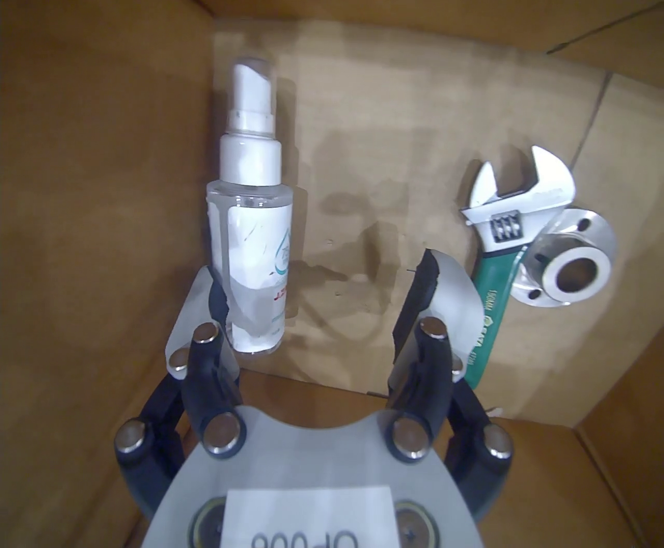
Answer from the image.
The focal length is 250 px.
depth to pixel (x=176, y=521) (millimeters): 45
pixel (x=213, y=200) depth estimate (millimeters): 102
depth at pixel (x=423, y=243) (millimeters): 135
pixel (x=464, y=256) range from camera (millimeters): 135
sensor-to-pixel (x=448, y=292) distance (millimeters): 93
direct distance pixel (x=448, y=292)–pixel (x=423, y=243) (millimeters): 48
